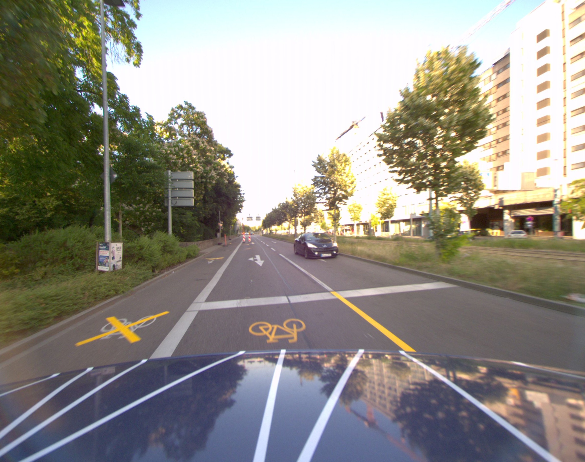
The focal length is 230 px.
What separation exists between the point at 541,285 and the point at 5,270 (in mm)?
13120

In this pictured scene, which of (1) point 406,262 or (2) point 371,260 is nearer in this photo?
(1) point 406,262

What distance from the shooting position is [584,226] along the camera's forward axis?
89.4ft

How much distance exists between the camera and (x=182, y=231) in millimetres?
18166

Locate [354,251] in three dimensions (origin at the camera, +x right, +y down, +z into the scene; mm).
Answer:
(3503, 1174, 13307)

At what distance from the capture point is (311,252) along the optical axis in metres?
11.6

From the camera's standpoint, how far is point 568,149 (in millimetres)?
38490

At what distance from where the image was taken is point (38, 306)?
392cm

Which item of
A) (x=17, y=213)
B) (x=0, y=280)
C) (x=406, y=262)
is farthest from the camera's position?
(x=17, y=213)

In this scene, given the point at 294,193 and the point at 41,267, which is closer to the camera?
the point at 41,267

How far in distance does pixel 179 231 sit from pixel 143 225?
288 cm

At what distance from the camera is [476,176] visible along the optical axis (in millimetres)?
19589

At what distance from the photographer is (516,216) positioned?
4016cm

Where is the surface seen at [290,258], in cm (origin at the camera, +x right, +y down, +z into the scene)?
(-14, 158, 1315)

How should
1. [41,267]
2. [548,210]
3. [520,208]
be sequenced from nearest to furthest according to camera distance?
1. [41,267]
2. [548,210]
3. [520,208]

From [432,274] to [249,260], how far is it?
9012 millimetres

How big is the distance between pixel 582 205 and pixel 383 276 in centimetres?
2880

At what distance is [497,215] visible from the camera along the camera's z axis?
43142 mm

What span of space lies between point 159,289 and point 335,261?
7.71m

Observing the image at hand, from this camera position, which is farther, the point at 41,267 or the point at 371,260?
the point at 371,260

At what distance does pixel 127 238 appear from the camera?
1236 centimetres

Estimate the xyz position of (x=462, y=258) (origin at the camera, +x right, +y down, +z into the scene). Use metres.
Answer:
(6.53, 1.08, 9.18)

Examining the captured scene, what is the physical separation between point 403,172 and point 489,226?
48.1 metres
